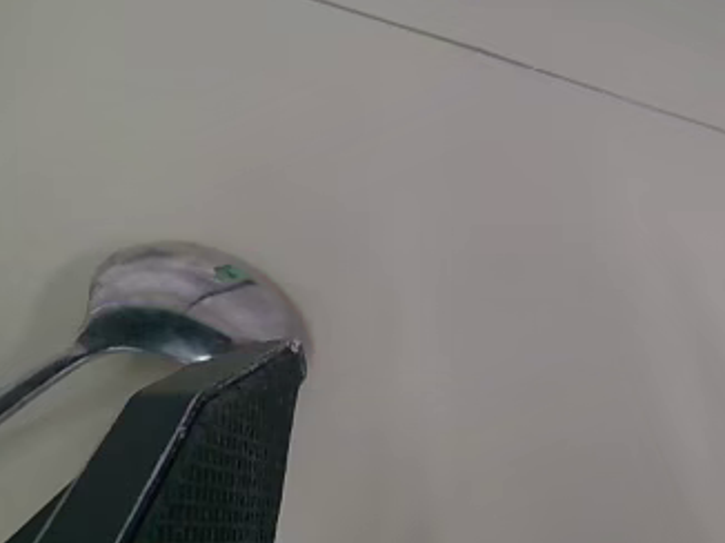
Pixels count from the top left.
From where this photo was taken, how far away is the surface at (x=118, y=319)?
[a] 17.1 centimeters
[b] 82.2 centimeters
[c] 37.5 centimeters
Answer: a
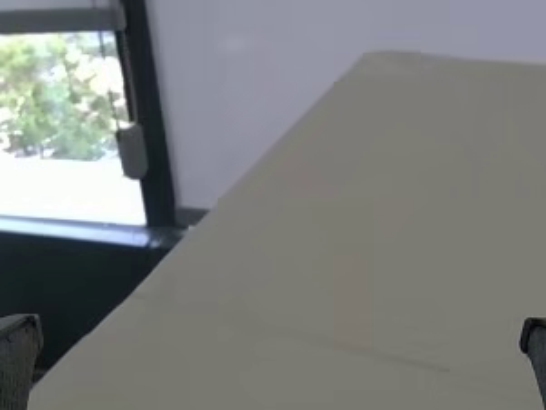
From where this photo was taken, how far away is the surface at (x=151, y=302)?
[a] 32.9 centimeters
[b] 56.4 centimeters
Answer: a
